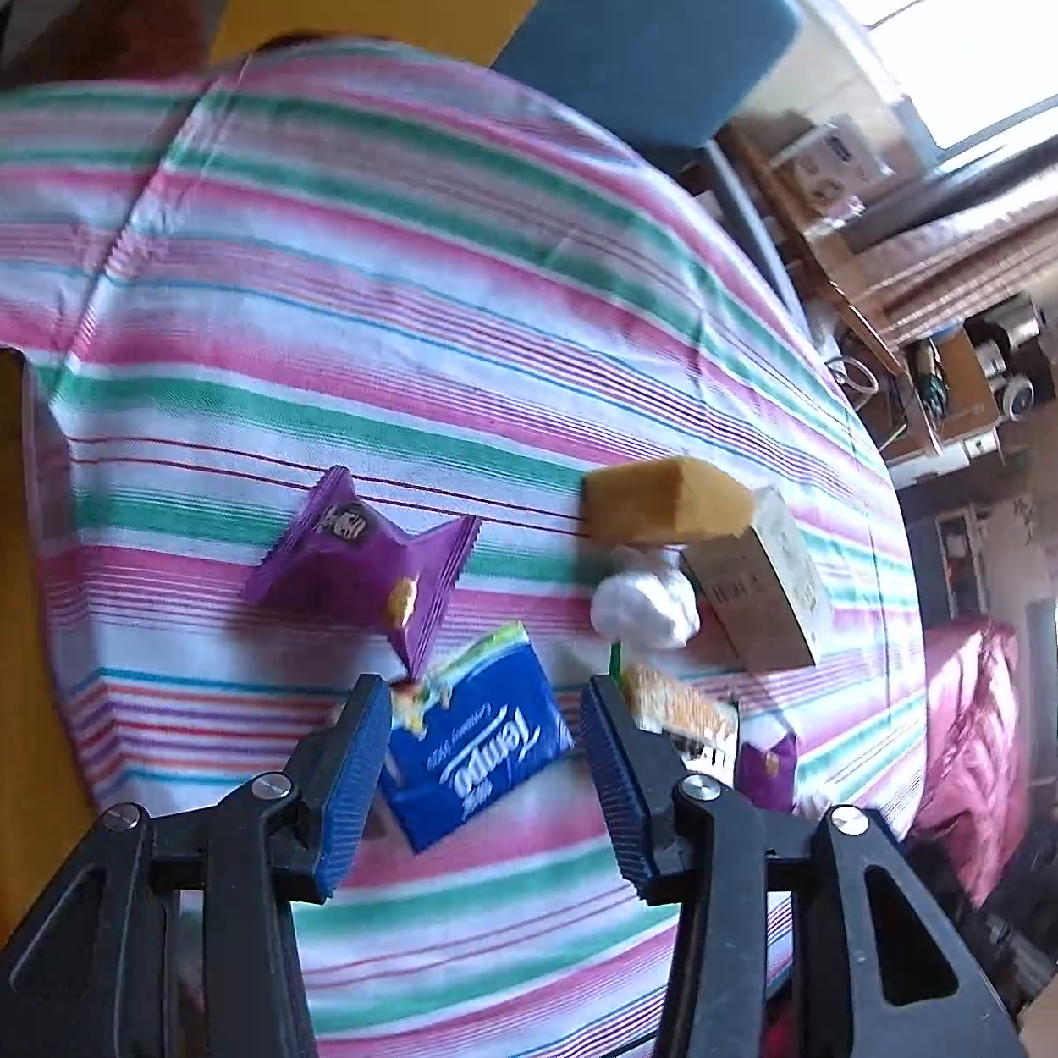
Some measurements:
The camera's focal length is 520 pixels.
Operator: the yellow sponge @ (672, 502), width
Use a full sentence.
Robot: The yellow sponge @ (672, 502) is approximately 3.7 centimeters in width.
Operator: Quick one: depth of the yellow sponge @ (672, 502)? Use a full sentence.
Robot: The range from the camera to the yellow sponge @ (672, 502) is 20.6 centimeters.
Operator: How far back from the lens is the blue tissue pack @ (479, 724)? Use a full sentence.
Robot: The depth of the blue tissue pack @ (479, 724) is 16.2 centimeters.
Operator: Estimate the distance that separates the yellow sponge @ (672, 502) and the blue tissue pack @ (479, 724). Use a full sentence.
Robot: The direct distance between the yellow sponge @ (672, 502) and the blue tissue pack @ (479, 724) works out to 11.8 centimeters.
